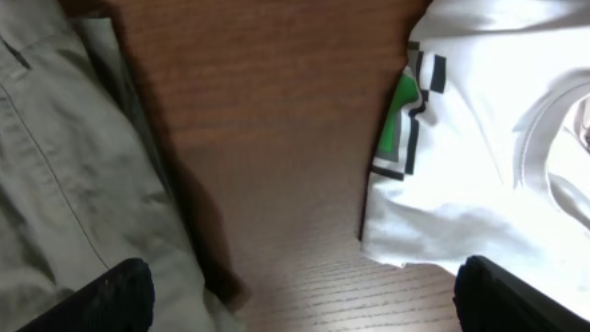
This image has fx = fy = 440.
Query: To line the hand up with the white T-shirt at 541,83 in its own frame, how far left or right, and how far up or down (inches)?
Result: Right 5.8 in; down 0.9 in.
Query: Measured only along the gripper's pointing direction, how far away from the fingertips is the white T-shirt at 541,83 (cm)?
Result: 18.4 cm.
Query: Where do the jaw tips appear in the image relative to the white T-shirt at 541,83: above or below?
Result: Below.
